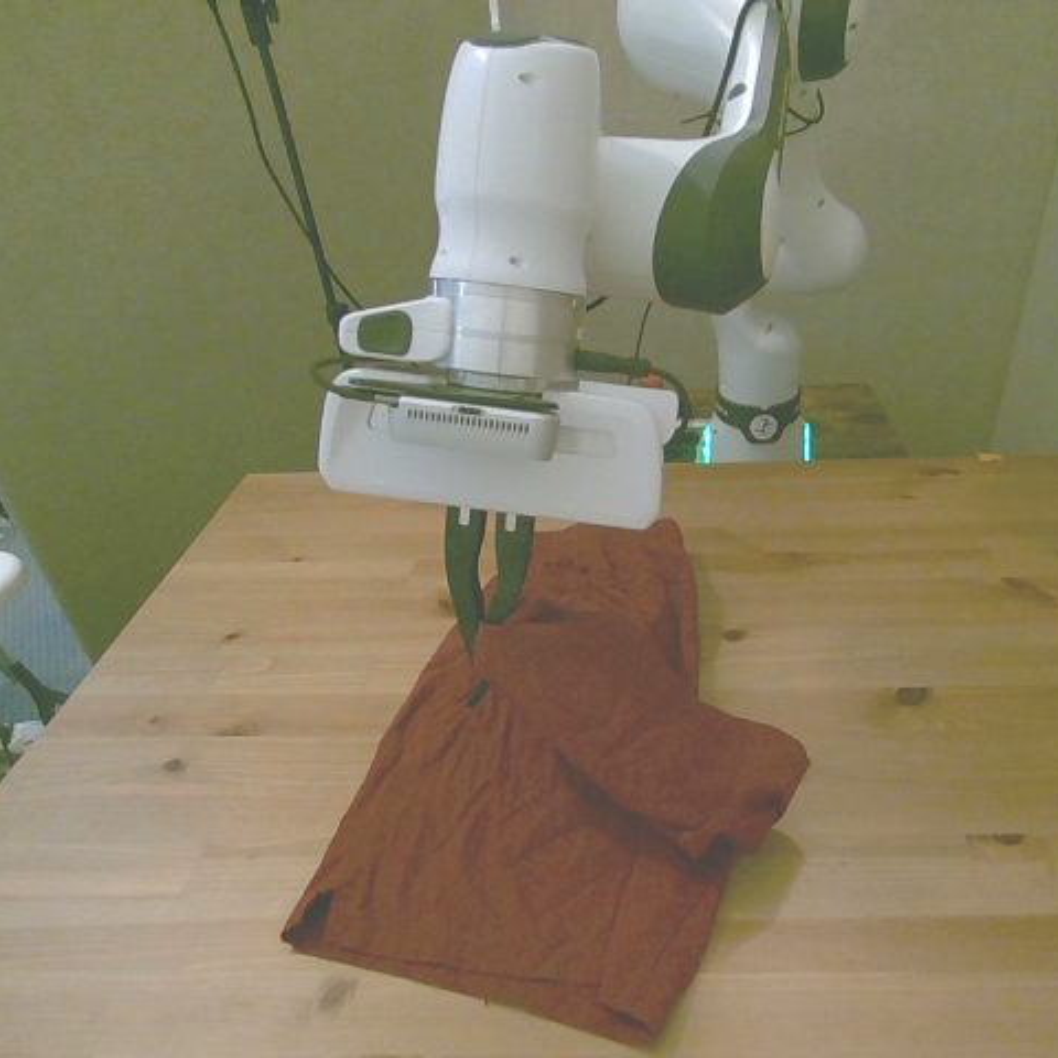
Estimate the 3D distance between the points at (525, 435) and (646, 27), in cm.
33.9
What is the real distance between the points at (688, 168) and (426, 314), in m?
0.168
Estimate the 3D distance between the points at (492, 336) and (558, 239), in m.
0.061
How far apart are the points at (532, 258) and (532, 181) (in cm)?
3.7
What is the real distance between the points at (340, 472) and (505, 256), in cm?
16.0
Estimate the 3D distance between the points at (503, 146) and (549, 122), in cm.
2.6
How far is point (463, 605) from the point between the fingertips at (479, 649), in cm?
3.5
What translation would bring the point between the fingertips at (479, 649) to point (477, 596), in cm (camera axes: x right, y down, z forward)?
0.2, -3.5, -1.8
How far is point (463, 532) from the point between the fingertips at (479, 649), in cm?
7.9
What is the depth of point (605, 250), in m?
0.501
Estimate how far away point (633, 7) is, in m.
0.613
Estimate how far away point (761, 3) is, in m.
0.575
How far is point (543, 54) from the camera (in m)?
0.418
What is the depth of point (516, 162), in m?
0.422
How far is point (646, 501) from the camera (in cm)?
48.4
